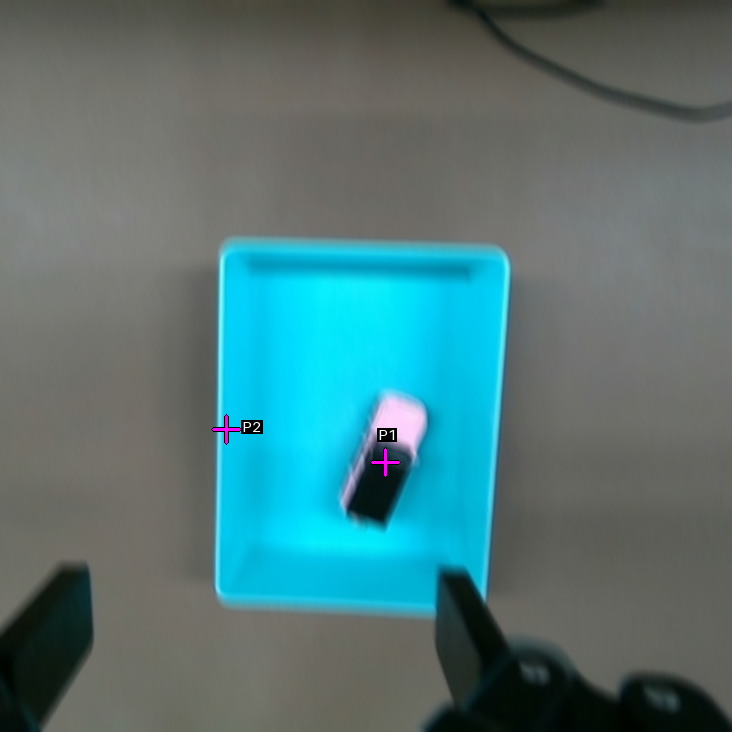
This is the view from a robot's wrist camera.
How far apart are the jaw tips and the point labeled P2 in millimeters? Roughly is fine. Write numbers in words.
Three hundred seventy-three millimetres
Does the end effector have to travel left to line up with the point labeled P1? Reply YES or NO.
NO
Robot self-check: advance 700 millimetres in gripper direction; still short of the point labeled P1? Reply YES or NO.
NO
